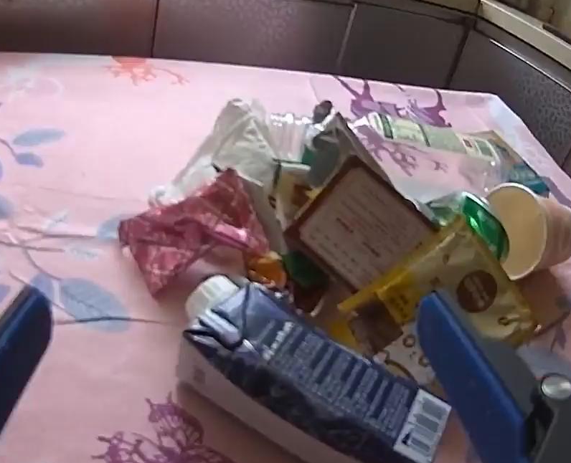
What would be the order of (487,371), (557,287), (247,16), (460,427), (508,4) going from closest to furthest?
(487,371) < (460,427) < (557,287) < (247,16) < (508,4)

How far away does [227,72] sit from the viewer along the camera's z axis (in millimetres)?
499

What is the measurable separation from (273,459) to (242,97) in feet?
1.197

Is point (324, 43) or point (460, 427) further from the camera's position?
point (324, 43)

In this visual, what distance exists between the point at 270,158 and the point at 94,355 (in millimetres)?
163

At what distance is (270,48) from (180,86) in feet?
1.183

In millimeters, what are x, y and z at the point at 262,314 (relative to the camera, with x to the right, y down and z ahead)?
(-9, 36, 192)

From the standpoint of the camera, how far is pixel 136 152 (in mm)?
338

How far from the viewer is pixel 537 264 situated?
281 millimetres

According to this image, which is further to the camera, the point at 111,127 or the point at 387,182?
the point at 111,127

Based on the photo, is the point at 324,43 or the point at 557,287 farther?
the point at 324,43

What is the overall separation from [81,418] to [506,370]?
7.17 inches

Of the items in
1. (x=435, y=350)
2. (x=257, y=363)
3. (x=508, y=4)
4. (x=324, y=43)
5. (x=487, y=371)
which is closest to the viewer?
(x=487, y=371)

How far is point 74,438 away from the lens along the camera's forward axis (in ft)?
0.570

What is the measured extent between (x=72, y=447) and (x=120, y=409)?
0.102ft

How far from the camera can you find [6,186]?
269 millimetres

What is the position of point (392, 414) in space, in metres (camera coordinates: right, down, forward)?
(0.046, 0.077, 0.171)

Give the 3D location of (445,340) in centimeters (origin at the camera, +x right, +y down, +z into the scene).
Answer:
(4.0, 2.8, 10.4)

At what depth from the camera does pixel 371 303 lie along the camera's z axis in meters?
0.230

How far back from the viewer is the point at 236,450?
19.4cm

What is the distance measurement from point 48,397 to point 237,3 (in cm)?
66.1

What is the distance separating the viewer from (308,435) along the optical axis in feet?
0.559

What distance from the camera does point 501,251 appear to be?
280 millimetres
